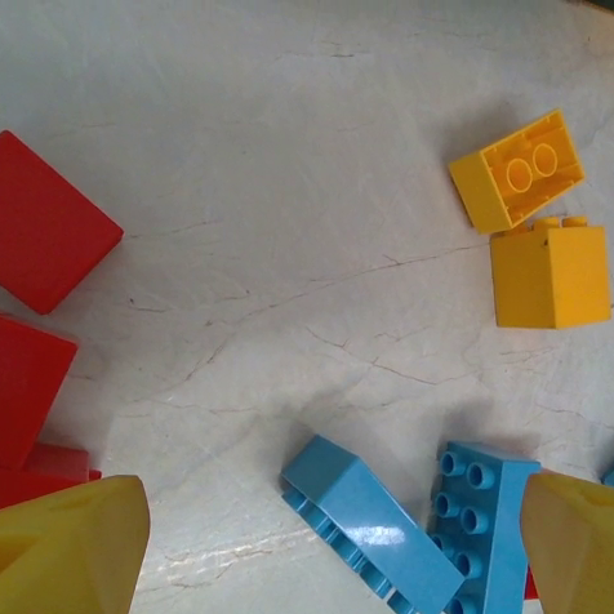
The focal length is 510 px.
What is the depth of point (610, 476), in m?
0.242
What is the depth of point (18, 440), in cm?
12.1
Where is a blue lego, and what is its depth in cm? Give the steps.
Pixel: (334, 490)
Edge pixels: (343, 558), (398, 504)
Size in pixels = sqrt((398 - 343)^2 + (558 - 504)^2) = 77 px
Physical size: about 2.4 cm
Distance = focal length * physical size / size in pixels = 510 * 2.4 / 77 = 15.9 cm
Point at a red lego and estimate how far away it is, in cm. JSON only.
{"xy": [5, 212], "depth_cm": 12.9}
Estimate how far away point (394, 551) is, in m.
0.160
